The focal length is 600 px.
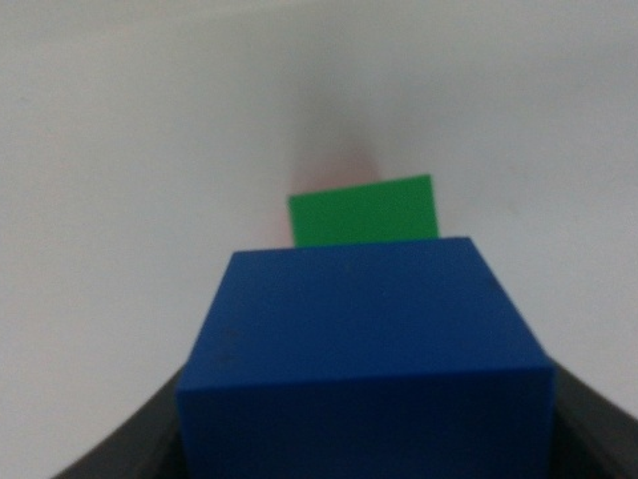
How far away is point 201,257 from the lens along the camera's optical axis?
305 millimetres

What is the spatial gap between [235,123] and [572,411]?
244 millimetres

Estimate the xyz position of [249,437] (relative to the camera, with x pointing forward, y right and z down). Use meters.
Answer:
(0.086, -0.010, 0.028)

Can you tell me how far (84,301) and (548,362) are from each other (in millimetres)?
263

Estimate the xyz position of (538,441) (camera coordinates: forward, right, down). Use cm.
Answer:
(8.9, 3.3, 3.0)

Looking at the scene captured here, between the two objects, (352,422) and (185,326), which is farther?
(185,326)

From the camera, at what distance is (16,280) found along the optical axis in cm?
30.7

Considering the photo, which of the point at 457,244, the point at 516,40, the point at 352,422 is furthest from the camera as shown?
the point at 516,40

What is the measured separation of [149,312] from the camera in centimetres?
30.7

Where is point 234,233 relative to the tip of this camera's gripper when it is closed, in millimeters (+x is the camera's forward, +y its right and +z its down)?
(184, -51, -32)

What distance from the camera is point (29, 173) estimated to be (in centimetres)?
30.4

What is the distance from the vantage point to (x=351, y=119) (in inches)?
11.83

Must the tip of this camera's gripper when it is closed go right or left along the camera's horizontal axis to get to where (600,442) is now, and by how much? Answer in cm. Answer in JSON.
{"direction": "right", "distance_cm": 2.7}

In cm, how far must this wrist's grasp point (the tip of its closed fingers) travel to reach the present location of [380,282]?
2.1

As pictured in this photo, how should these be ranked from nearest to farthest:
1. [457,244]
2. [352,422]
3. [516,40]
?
[352,422] → [457,244] → [516,40]

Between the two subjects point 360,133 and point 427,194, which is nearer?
point 427,194

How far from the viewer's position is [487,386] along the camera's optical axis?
0.285 ft

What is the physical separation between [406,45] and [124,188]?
0.516 feet

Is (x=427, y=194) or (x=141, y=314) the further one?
(x=141, y=314)

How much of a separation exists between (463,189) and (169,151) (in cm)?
14.8

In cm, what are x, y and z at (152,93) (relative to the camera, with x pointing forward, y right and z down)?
(30.2, -8.2, -7.2)

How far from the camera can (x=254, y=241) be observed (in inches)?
11.83

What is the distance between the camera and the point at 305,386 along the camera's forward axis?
0.274 ft

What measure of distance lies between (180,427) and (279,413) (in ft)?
0.050

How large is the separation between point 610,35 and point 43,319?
319 millimetres

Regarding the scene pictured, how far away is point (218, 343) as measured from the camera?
0.310 feet

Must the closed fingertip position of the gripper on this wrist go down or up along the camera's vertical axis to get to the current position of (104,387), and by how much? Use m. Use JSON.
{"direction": "down", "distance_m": 0.046}
